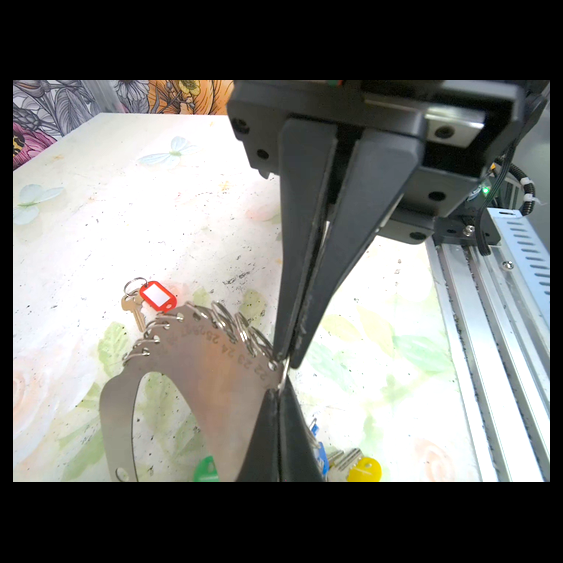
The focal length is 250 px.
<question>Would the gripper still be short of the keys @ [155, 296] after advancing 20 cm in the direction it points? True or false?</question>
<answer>false</answer>
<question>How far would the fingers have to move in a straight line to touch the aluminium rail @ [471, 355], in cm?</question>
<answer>21.5 cm</answer>
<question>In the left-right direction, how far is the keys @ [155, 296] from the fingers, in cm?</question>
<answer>left by 13.3 cm</answer>
